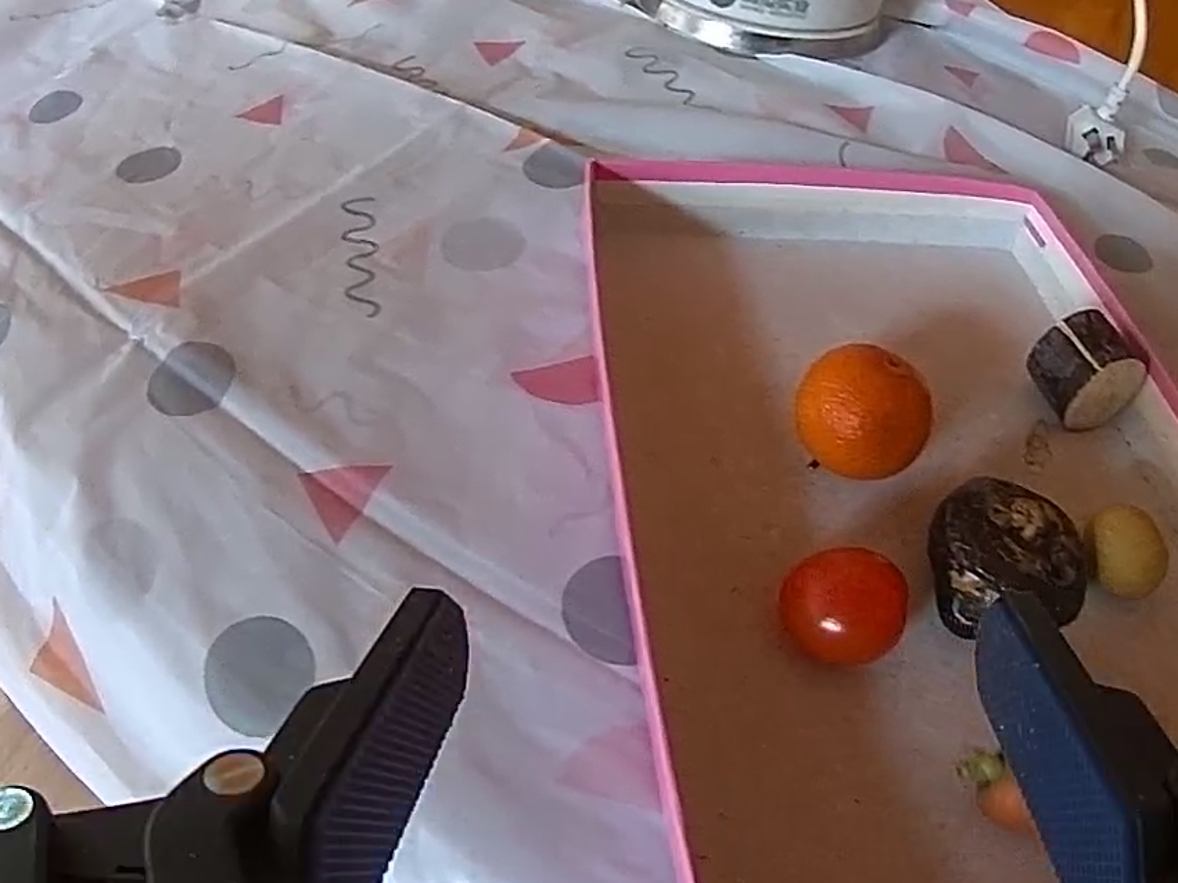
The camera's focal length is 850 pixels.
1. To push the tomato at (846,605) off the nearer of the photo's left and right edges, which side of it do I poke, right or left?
left
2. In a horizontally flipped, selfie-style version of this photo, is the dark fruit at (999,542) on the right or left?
left
